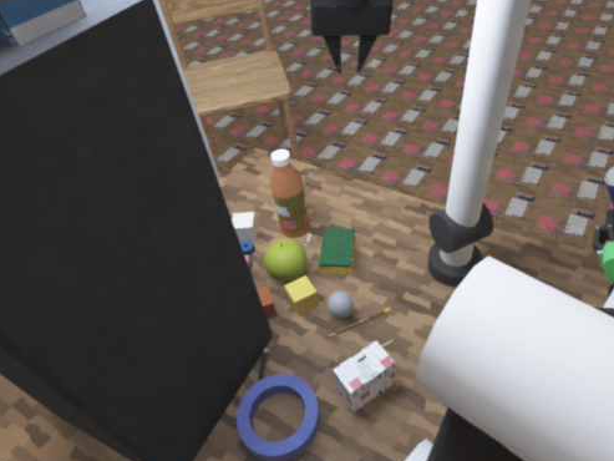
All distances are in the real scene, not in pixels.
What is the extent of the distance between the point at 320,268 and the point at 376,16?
17.10 inches

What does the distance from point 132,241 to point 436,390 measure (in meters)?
0.287

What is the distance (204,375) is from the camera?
56.9 centimetres

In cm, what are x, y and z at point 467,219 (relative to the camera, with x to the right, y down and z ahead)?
(23.4, -1.5, 63.8)

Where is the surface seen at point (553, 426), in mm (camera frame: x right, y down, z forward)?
(119, 95, 209)

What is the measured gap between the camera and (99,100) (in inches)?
13.51

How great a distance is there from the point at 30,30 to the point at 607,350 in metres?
0.394

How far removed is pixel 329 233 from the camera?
0.816 m

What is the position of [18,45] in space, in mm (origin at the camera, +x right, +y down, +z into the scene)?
(-190, -122, 310)

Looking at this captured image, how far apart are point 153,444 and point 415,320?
40.1 cm

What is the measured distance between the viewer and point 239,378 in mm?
652

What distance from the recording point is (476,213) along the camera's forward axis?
24.90 inches

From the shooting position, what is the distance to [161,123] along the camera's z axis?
1.314 ft

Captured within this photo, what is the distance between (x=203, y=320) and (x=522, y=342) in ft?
1.286

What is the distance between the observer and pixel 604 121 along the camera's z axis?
2.122 m

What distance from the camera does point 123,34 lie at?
1.137 feet

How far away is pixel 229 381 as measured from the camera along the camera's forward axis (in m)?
0.629
